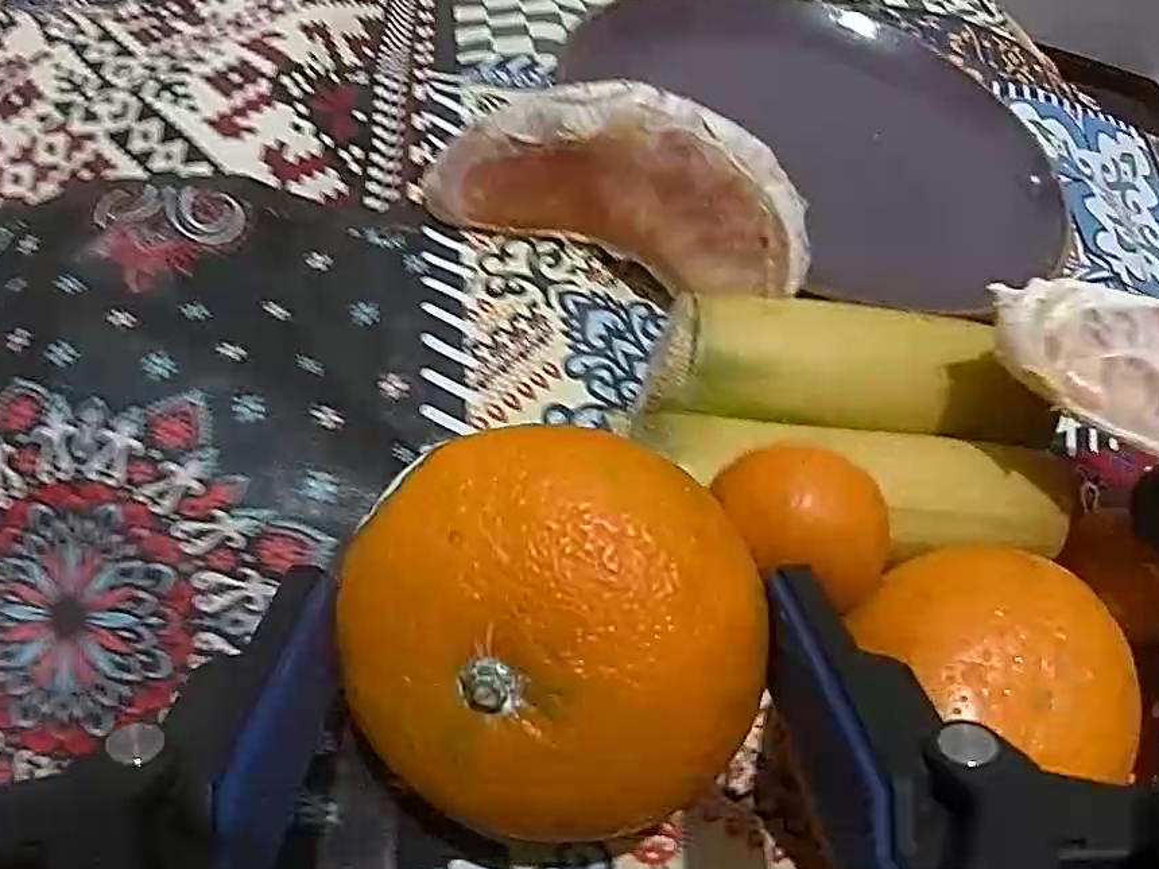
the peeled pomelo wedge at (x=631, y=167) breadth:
0.045 meters
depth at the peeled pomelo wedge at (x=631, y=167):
0.214 meters
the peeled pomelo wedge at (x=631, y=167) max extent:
0.095 meters
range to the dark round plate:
0.279 meters
